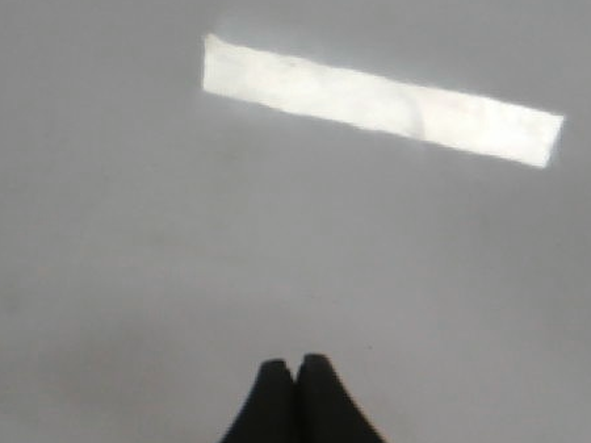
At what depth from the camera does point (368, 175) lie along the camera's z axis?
8.35 inches

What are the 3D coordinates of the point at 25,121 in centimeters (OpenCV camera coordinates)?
(-9.0, -3.3, 21.7)

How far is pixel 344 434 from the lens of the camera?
0.085 metres

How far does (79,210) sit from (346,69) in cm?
10.1

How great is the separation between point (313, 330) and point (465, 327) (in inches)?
1.84

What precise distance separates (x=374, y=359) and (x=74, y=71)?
0.139m

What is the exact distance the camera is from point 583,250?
20.3 cm

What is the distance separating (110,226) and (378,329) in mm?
91

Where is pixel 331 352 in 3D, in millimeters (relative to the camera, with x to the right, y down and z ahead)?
(11, 40, 196)

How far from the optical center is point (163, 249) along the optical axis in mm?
205

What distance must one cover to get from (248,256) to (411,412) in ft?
0.224

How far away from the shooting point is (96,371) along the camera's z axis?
0.194m

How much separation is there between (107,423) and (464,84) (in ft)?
0.520

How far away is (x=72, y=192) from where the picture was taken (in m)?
0.210

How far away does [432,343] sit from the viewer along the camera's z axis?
0.196 meters

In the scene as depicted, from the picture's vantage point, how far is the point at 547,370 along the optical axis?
193 millimetres

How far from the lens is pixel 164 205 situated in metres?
0.210

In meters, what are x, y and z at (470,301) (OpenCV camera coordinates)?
(0.054, 0.025, 0.199)
